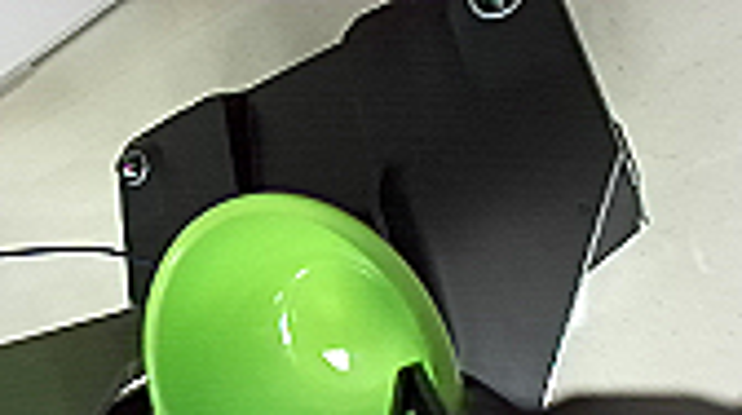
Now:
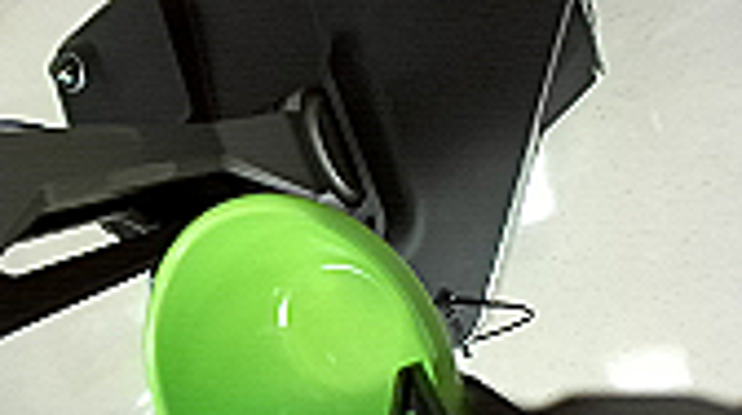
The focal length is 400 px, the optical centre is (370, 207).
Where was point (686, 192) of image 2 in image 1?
[739, 340]
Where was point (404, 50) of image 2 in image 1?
[450, 191]
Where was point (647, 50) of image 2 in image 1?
[687, 192]
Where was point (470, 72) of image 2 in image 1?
[515, 220]
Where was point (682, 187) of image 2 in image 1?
[733, 335]
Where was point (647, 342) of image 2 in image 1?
out of view
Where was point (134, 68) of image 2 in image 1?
[192, 172]
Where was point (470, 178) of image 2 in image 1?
[512, 327]
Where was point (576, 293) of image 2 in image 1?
out of view
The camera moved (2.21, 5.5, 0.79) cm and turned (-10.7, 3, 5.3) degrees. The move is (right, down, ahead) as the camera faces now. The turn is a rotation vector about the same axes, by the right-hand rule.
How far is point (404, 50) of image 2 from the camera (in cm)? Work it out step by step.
Same point in image 1: (450, 191)
Lens distortion: small
Without the rotation = (450, 191) rotated by (10.7, -3, -5.3) degrees = (425, 109)
Parallax in y = 109 - 50 = 59 px
Pixels from centre = 109 - 207 = -98 px
Depth = (focal length × move down - pixels from centre × move ahead) / parallax = (400 × 5.5 - (-98) × 0.79) / 59 = (2200 - (-77.42)) / 59 = 2277.42 / 59 = 38.6 cm
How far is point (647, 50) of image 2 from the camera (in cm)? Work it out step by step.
Same point in image 1: (687, 192)
Lens distortion: small
Without the rotation = (687, 192) rotated by (10.7, -3, -5.3) degrees = (657, 90)
Parallax in y = 90 - 50 = 40 px
Pixels from centre = 90 - 207 = -117 px
Depth = (focal length × move down - pixels from centre × move ahead) / parallax = (400 × 5.5 - (-117) × 0.79) / 40 = (2200 - (-92.43)) / 40 = 2292.43 / 40 = 57.3 cm
